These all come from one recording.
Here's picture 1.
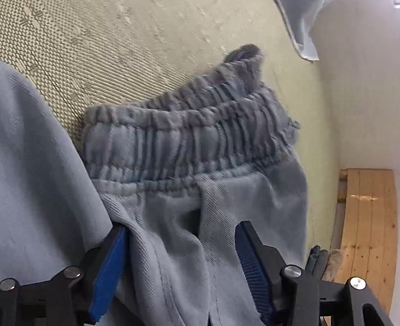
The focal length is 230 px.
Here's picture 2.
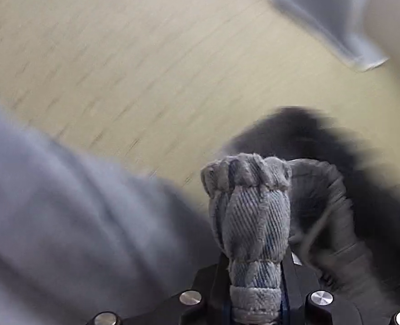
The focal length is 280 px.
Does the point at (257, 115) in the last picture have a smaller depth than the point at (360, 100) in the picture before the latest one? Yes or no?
yes
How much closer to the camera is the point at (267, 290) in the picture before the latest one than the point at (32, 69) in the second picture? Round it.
24 cm
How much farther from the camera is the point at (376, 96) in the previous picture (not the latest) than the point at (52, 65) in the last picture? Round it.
69 cm
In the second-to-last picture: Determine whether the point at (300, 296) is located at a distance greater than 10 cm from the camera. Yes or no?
no
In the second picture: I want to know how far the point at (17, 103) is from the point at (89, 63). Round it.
about 12 cm
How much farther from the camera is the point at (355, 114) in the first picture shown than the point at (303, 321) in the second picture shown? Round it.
110 cm
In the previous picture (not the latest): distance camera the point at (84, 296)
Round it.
about 6 cm
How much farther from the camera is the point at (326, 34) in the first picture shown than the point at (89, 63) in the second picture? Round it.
60 cm
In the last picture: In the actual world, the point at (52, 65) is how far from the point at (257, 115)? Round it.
about 32 cm
